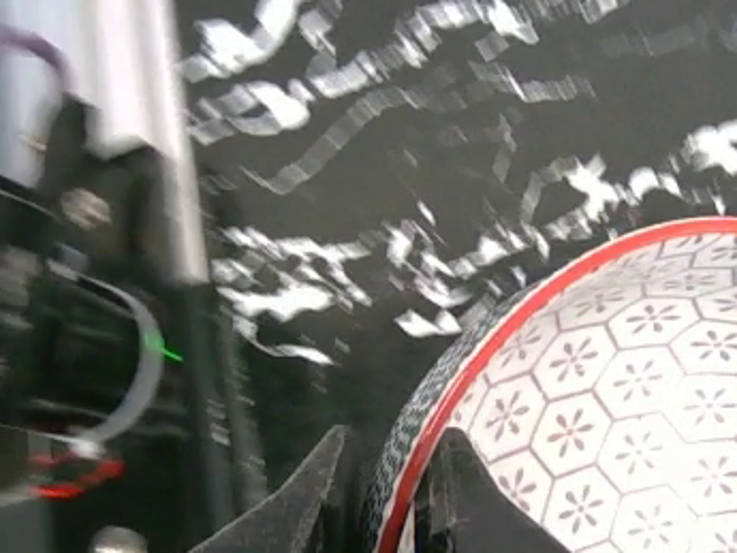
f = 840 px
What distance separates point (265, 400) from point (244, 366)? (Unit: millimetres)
17 mm.
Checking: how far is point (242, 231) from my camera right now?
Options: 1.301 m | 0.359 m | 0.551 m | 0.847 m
0.359 m
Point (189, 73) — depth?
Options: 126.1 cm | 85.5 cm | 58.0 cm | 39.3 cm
39.3 cm
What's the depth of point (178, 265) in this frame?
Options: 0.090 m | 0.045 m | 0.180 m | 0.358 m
0.358 m
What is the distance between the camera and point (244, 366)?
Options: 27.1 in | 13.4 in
13.4 in
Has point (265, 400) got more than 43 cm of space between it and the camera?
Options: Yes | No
No
